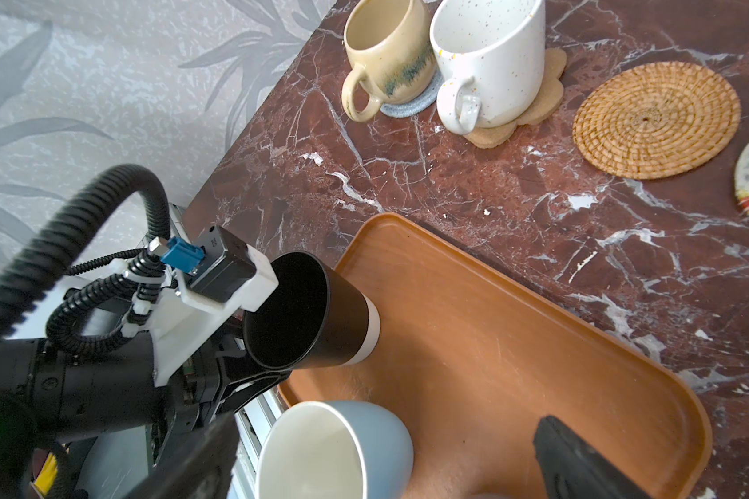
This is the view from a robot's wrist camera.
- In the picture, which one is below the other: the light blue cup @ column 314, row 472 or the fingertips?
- the light blue cup @ column 314, row 472
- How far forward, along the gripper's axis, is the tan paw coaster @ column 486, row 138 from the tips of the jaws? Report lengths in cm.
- about 27.2 centimetres
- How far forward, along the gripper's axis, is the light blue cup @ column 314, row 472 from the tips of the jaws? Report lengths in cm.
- about 7.4 centimetres
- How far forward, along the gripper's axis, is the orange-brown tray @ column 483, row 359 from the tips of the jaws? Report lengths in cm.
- about 12.7 centimetres
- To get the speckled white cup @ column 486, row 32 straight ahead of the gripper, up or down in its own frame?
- up
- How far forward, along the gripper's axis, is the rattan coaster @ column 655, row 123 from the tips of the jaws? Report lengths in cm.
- about 20.6 centimetres
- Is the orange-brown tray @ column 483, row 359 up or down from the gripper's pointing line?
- down
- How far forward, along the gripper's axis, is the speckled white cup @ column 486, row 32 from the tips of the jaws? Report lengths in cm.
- about 29.9 centimetres
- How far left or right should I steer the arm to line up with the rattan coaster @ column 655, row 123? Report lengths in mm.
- 230 millimetres to the right
